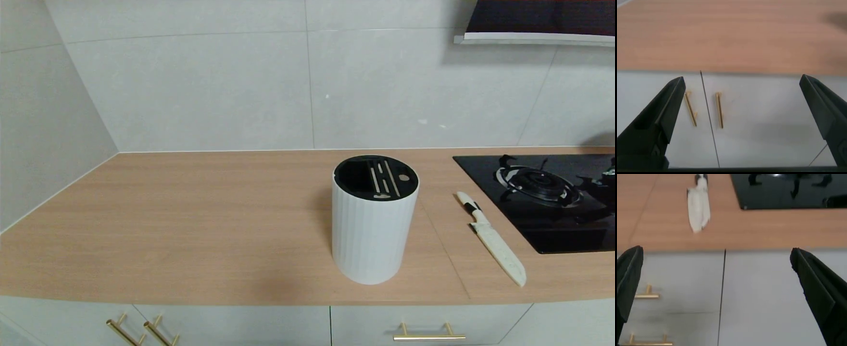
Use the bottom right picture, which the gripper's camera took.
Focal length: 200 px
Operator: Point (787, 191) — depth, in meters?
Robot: Somewhere near 0.477 meters.
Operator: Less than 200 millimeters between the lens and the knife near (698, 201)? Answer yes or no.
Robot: no
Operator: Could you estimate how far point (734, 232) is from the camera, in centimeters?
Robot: Point (734, 232) sits about 35.5 centimeters away.
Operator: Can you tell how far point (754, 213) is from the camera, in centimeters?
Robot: The depth is 40.2 centimeters.
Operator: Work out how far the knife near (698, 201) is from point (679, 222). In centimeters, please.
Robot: About 6.8 centimeters.
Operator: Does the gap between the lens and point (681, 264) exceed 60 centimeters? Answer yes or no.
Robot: no
